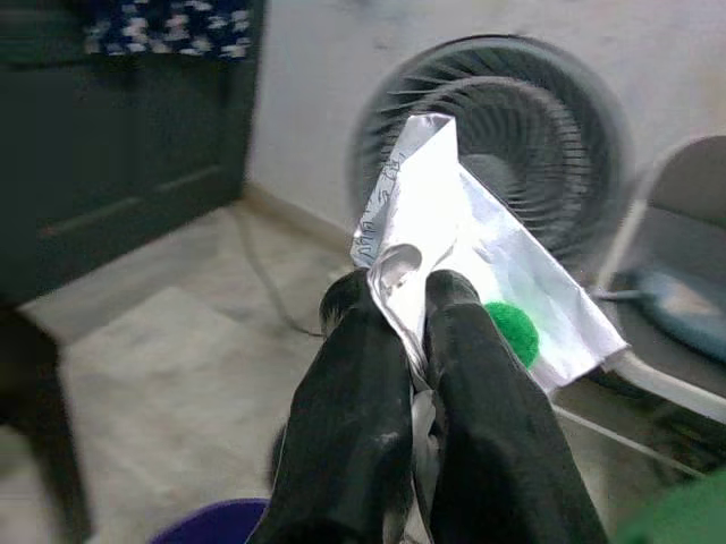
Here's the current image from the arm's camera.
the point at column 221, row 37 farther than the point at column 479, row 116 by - 0.601 meters.
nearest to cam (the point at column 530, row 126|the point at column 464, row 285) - The point at column 464, row 285.
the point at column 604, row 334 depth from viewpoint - 0.111 meters.
